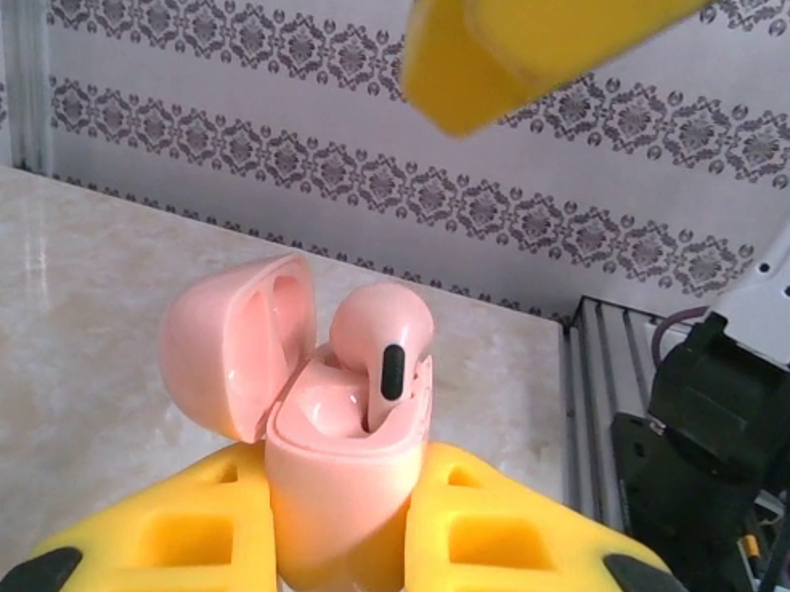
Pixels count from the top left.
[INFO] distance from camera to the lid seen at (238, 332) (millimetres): 81
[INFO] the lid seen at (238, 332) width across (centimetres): 2.0
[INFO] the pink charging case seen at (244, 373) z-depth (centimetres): 8.1
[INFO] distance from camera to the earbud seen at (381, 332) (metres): 0.091
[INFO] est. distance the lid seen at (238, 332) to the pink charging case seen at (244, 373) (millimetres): 5
